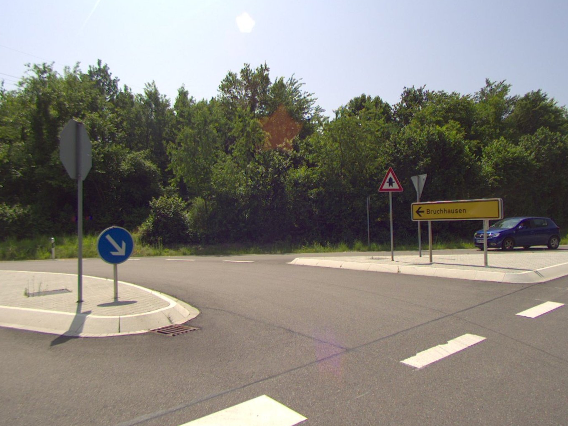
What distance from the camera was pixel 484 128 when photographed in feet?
122

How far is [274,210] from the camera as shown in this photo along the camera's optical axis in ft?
82.8

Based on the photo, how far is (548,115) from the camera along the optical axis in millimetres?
42662

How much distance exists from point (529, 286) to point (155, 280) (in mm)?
8033

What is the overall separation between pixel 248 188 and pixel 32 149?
19651mm

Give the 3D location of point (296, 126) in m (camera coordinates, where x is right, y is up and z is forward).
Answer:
(1.35, 8.90, 44.05)

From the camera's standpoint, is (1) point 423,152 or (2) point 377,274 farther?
(1) point 423,152

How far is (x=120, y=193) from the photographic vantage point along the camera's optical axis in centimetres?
2978

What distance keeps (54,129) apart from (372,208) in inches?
889

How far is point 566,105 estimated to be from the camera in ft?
142

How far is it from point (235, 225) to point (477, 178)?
16132 millimetres

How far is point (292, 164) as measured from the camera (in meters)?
30.6

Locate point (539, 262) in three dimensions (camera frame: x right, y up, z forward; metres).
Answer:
(6.67, -1.25, 11.06)

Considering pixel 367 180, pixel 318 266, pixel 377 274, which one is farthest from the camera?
pixel 367 180

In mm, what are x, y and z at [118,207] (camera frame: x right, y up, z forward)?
(-11780, 388, 29025)

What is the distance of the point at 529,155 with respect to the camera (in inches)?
1146

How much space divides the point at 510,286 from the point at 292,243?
1667 cm

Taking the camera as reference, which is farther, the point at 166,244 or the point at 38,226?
the point at 38,226

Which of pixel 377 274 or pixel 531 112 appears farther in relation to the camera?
pixel 531 112

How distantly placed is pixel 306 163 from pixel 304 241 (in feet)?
31.8

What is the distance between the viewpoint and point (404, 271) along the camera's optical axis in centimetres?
1078

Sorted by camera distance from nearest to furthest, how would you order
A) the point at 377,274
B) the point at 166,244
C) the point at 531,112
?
the point at 377,274
the point at 166,244
the point at 531,112

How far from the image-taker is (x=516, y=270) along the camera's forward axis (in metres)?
9.45
